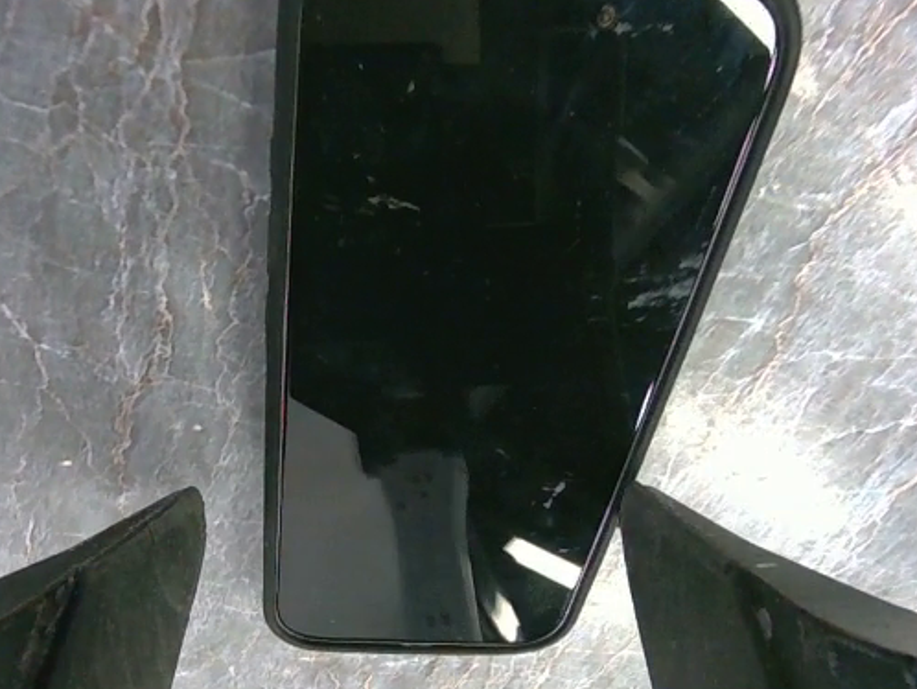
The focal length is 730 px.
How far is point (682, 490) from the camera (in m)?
0.17
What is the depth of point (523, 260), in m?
0.12
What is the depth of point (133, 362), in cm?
13.7
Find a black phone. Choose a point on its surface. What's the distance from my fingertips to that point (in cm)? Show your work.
Where the fingertips would meet: at (413, 500), depth ≈ 14.9 cm
Black phone: at (503, 297), depth ≈ 12.4 cm
Ahead = object depth − fingertip depth = 12.4 − 14.9 = -2.5 cm
Right of the fingertips ≈ 1.6 cm
Down from the fingertips ≈ -3.8 cm
Total distance = √(ahead² + right² + down²) = √((-2.5)² + 1.6² + (-3.8)²) = 4.8 cm
